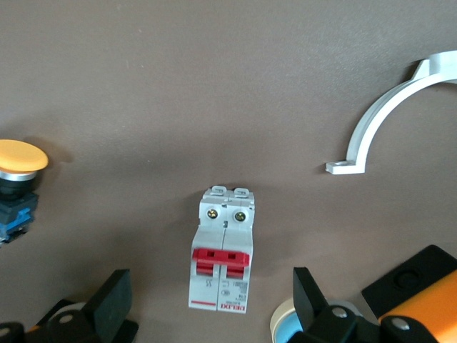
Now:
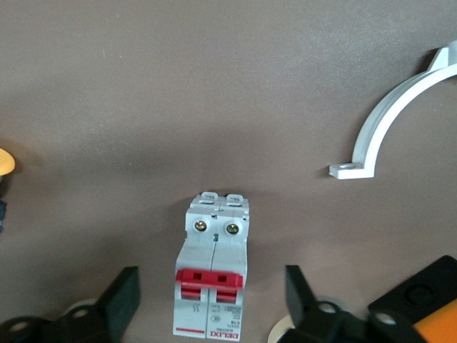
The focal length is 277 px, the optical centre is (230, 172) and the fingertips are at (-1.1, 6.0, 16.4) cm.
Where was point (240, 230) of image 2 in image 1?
[247, 218]
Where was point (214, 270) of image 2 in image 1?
[224, 249]
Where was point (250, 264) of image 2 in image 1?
[256, 251]
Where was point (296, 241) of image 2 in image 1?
[297, 231]
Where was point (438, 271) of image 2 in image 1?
[423, 259]
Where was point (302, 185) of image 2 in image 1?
[302, 180]
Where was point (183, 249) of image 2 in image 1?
[198, 233]
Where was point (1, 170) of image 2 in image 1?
[35, 166]
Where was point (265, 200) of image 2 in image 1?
[269, 193]
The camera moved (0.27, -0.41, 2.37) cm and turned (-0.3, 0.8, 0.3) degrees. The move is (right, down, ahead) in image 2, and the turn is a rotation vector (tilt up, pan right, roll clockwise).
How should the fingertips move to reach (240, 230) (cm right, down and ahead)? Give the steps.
In image 1: (247, 218)
Lens distortion: small
Without the rotation = (247, 218) rotated by (0.3, -0.8, -0.3) degrees = (243, 216)
Shift in y = 216 - 230 = -14 px
Pixels from centre = 216 - 172 = 44 px
Depth = (focal length · move down - pixels from centre · move ahead) / shift = (277 · (-0.41) - 44 · 2.37) / (-14) = (-113.57 - 104.28) / (-14) = -217.85 / (-14) = 15.6 cm
Right of the camera = (x - centre x) · depth / focal length = (240 - 230) · 15.6 / 277 = 0.6 cm
Down from the camera = (y - centre y) · depth / focal length = (230 - 172) · 15.6 / 277 = 3.3 cm
From the fingertips = (right, down, depth) - fingertips = (0.6, 3.3, 15.6) - (-1.1, 6.0, 16.4) = (1.7, -2.7, -0.8) cm
Would the fingertips close on that exact spot? no
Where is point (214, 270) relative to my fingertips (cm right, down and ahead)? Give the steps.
In image 1: (224, 249)
Lens distortion: small
Without the rotation = (224, 249) rotated by (0.3, -0.8, -0.3) degrees = (221, 248)
Shift in y = 248 - 270 = -22 px
Pixels from centre = 248 - 172 = 76 px
Depth = (focal length · move down - pixels from centre · move ahead) / shift = (277 · (-0.41) - 76 · 2.37) / (-22) = (-113.57 - 180.12) / (-22) = -293.69 / (-22) = 13.3 cm
Right of the camera = (x - centre x) · depth / focal length = (214 - 230) · 13.3 / 277 = -0.8 cm
Down from the camera = (y - centre y) · depth / focal length = (270 - 172) · 13.3 / 277 = 4.7 cm
From the fingertips = (right, down, depth) - fingertips = (-0.8, 4.7, 13.3) - (-1.1, 6.0, 16.4) = (0.3, -1.3, -3.1) cm
Would the fingertips close on that exact spot? maybe
